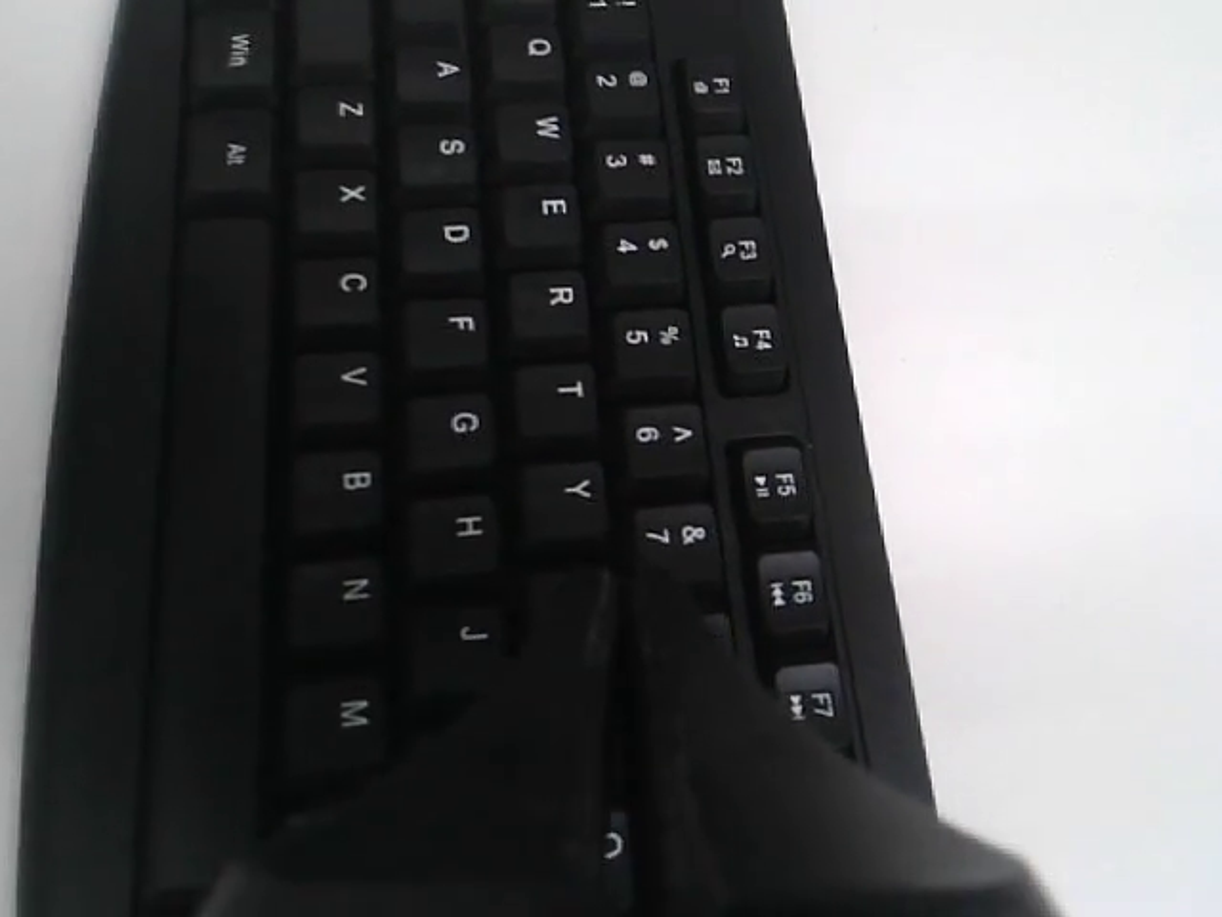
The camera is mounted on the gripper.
### Is the key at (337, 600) wider than what fits between fingers that open to 2.8 cm?
(A) Yes (B) No
B

### Take the keyboard at (455, 316) as the reference point: in the frame, is the key up or down from it?
(A) up (B) down
B

### Would moving the key left or right bring it to the horizontal centre of the image?
(A) right (B) left
A

